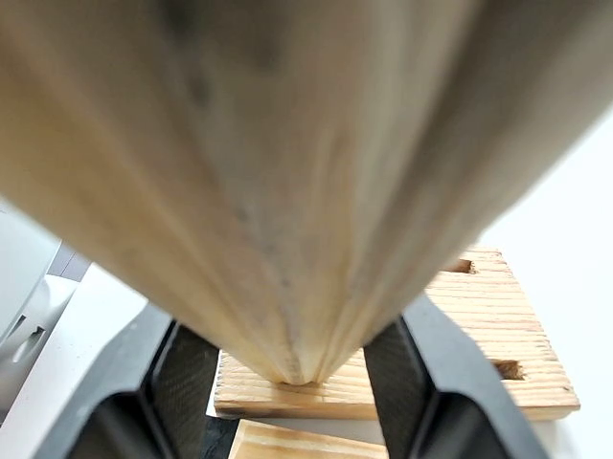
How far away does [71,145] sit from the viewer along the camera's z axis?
1.43 inches

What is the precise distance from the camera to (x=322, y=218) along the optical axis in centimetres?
4.6

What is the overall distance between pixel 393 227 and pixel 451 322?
34mm

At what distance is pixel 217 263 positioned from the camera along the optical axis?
5.2 cm

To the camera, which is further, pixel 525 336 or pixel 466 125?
pixel 525 336

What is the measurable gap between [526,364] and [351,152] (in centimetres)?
14.8

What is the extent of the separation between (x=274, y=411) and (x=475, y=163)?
0.12m

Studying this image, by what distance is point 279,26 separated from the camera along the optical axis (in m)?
0.03

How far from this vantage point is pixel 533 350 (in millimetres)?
135

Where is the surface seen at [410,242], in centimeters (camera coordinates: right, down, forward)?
(1.9, -0.1, 5.0)

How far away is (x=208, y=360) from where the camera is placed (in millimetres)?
78

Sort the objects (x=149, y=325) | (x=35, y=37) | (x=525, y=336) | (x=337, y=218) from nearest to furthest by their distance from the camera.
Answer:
(x=35, y=37) < (x=337, y=218) < (x=149, y=325) < (x=525, y=336)

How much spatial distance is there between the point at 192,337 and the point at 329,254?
42 millimetres

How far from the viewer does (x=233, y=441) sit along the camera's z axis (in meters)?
0.12

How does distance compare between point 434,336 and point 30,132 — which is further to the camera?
point 434,336

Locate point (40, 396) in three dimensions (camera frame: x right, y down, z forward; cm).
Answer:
(-16.7, 9.7, 18.4)

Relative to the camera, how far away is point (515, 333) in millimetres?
139

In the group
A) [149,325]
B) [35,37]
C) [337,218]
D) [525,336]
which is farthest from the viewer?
[525,336]

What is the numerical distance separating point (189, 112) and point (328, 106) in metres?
0.02

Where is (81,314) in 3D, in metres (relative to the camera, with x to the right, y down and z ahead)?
(-0.165, 0.051, 0.219)

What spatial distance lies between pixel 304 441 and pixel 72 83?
135mm

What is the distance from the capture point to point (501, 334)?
0.453 feet

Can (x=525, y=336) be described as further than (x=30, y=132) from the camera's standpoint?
Yes
